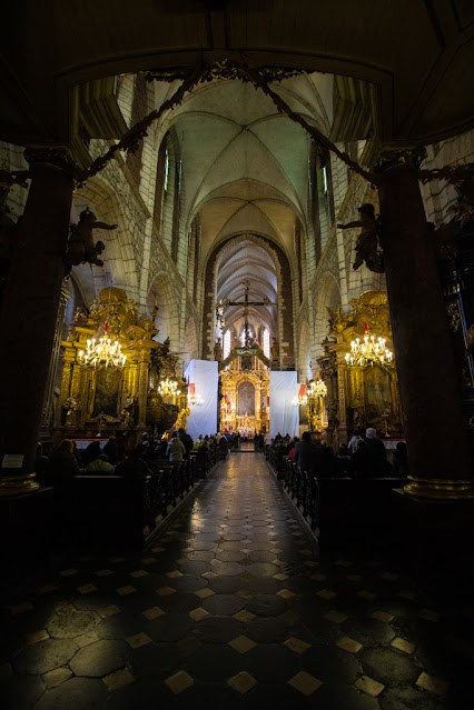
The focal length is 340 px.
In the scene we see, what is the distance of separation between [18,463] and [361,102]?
590 cm

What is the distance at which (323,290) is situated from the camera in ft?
48.6

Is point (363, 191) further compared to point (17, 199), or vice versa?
point (363, 191)

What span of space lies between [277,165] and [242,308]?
24.0m

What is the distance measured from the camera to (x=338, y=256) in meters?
11.6

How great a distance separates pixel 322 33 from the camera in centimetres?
339

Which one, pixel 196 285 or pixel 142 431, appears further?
pixel 196 285

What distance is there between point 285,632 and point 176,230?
651 inches

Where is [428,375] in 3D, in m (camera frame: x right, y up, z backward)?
(1.68, -0.18, -2.95)

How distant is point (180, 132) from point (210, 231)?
7875mm

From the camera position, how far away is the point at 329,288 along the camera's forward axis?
581 inches

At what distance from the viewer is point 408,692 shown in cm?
167

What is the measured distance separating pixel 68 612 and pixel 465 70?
5.83m

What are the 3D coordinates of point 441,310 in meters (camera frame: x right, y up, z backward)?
(1.86, 0.41, -3.07)

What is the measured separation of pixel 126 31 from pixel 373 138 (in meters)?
2.92

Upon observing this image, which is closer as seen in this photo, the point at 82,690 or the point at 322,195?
the point at 82,690

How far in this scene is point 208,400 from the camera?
1797 centimetres

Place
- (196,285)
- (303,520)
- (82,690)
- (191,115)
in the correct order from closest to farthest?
(82,690)
(303,520)
(191,115)
(196,285)

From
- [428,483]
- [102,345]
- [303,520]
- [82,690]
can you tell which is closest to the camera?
[82,690]

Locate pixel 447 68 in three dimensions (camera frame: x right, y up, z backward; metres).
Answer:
(2.03, 2.76, -3.24)

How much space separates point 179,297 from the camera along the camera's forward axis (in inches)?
639

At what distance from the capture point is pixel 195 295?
68.8 feet

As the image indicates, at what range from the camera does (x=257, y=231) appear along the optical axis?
24844mm
